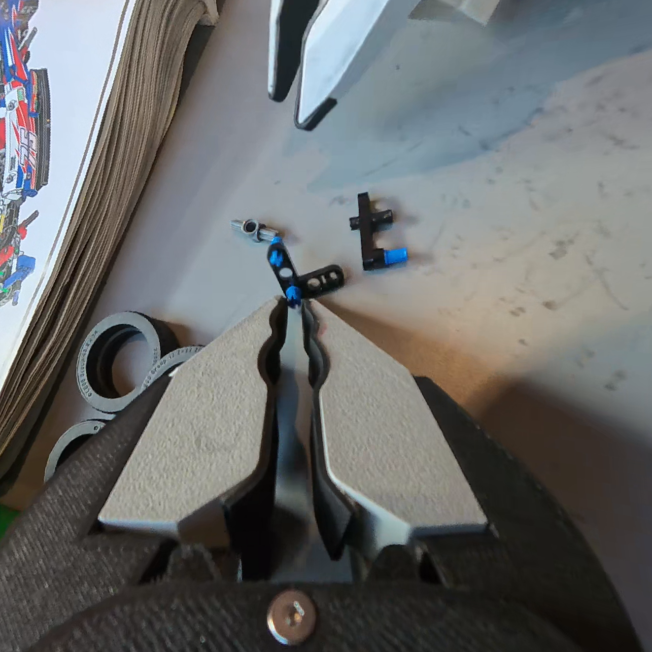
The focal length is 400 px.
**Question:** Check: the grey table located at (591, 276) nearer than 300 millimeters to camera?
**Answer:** Yes.

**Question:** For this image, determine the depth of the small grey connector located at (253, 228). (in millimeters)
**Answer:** 168

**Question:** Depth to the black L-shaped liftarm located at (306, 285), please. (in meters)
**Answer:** 0.153

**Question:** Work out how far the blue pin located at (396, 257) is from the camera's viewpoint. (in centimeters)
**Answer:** 14.6

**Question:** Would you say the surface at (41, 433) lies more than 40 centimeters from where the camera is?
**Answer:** No.

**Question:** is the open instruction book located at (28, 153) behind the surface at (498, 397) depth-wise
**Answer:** Yes.

